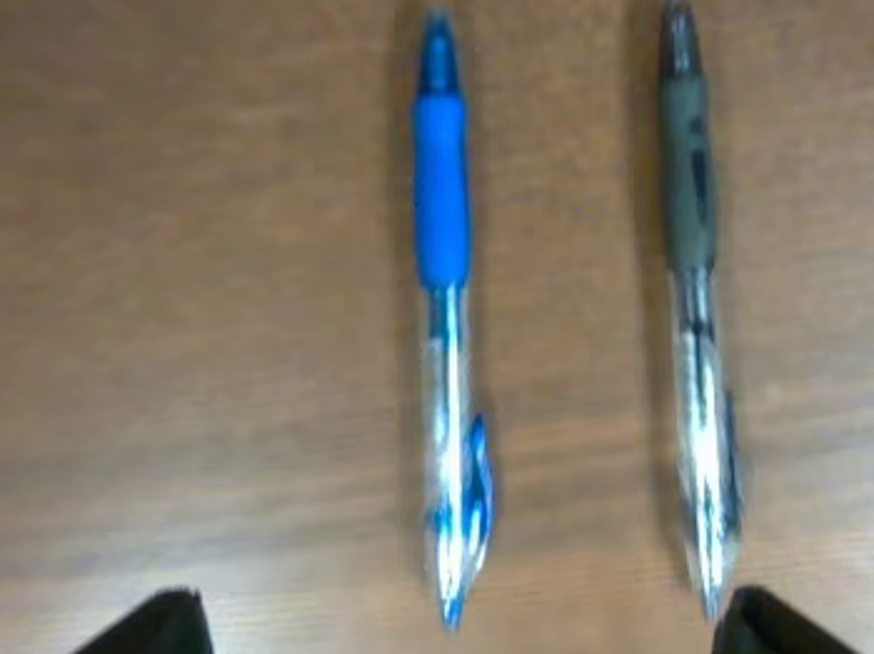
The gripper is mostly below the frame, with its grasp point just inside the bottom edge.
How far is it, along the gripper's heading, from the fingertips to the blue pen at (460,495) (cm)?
9.3 cm
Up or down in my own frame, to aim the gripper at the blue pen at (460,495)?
down
